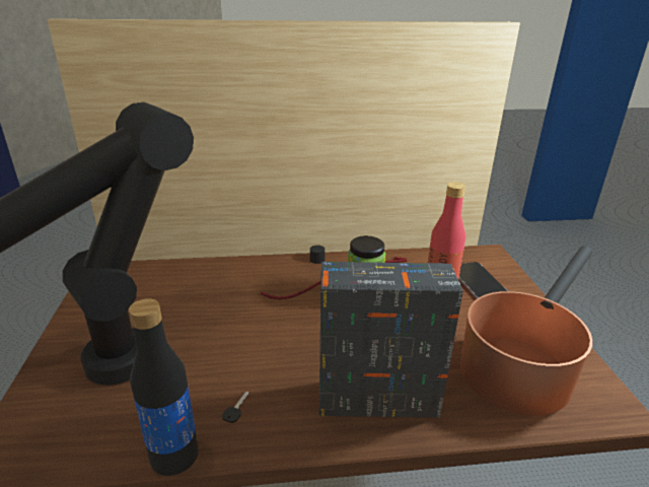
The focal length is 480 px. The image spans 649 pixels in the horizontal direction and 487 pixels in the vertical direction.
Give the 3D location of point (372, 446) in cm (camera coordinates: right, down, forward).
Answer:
(6.3, 26.5, 62.7)

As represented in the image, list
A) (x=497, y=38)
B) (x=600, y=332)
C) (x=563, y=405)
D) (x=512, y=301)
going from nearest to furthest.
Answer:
1. (x=563, y=405)
2. (x=512, y=301)
3. (x=497, y=38)
4. (x=600, y=332)

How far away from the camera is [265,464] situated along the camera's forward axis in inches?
23.71

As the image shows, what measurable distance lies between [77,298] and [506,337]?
66.5 cm

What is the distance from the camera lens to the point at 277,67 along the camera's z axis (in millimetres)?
997

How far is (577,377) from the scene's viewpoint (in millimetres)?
667

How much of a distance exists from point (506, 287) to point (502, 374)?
331 millimetres

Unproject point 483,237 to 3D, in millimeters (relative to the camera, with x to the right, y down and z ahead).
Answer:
(867, -30, 2628)

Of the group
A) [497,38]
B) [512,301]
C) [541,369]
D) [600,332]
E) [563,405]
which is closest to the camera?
[541,369]

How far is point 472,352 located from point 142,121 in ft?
1.81

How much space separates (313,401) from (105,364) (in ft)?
1.01

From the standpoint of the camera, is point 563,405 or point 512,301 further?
point 512,301

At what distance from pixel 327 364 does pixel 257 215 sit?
23.56 inches

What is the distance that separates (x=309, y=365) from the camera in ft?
2.48

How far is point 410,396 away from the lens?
0.65 metres

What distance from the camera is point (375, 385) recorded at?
0.64m

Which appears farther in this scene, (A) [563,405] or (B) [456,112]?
(B) [456,112]

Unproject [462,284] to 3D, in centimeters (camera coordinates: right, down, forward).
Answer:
(27.6, 8.2, 95.9)

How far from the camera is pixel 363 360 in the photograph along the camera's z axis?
620 millimetres

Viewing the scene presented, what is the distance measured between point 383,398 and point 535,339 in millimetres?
307

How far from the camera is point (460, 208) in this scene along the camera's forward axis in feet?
2.69

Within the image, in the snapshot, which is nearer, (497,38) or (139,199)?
(139,199)

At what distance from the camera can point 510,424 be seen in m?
0.66
